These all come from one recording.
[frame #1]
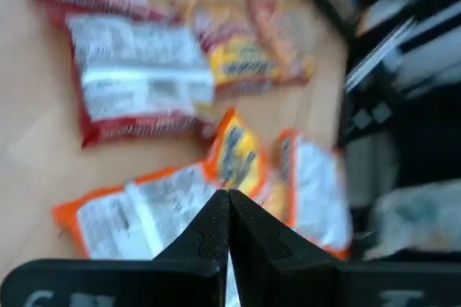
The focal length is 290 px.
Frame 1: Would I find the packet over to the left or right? Left.
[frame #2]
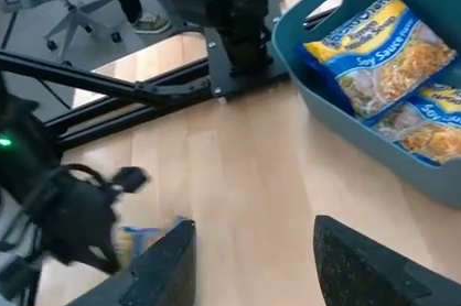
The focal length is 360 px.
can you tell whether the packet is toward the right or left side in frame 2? Right.
